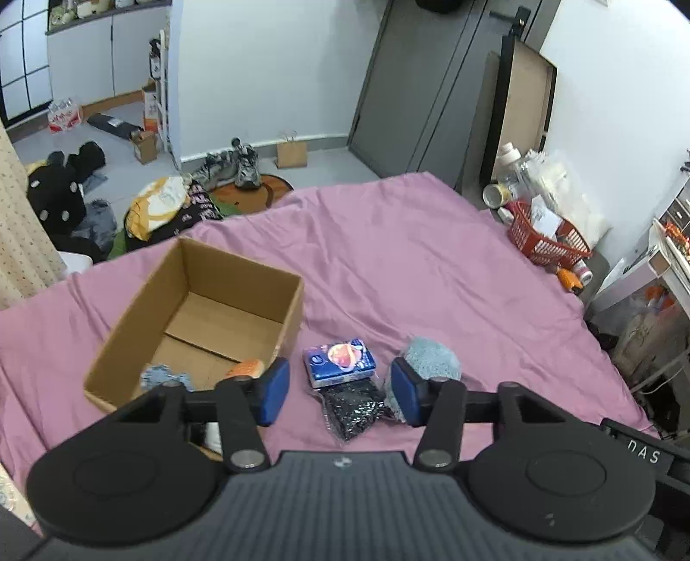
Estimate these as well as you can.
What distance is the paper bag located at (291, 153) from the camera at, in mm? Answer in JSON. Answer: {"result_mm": 1356}
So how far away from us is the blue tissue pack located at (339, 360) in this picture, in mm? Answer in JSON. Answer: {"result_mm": 335}
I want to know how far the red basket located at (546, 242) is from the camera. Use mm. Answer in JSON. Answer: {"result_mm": 541}
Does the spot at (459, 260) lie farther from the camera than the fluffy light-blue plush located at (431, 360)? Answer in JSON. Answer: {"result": true}
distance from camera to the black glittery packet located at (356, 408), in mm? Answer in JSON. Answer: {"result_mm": 312}
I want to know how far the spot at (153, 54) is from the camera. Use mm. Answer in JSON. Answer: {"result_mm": 937}
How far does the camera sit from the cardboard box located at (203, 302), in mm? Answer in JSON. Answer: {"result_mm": 366}
